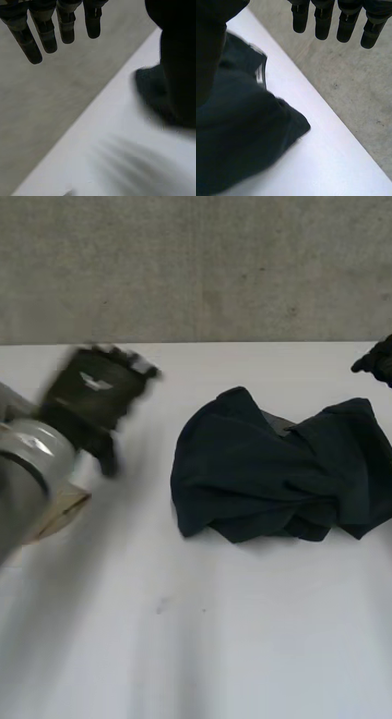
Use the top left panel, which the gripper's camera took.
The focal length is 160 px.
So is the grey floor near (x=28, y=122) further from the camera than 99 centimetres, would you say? No
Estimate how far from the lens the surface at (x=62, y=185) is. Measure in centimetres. The camera is 46.9 centimetres from the surface at (x=62, y=185).
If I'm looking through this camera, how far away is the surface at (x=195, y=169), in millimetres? Close to 299 millimetres.
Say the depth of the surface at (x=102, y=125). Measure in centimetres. Depth: 56.5 centimetres.
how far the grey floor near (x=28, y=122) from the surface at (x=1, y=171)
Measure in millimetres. About 194 millimetres, straight-line.
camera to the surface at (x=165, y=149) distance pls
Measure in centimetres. Estimated at 36.4 centimetres.
